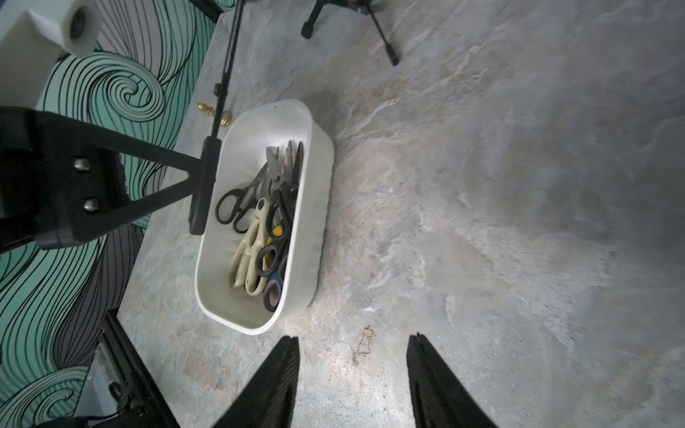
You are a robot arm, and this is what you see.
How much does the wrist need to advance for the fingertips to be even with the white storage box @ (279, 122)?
28.4 centimetres
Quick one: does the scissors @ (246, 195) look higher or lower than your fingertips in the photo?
higher
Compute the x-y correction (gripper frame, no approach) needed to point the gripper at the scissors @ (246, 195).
14.8 centimetres left, 4.6 centimetres down
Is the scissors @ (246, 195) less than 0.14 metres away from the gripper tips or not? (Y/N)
N
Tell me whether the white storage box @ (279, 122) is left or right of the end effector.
left
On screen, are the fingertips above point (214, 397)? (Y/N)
Y
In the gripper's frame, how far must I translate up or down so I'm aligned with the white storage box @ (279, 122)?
4.2 centimetres up
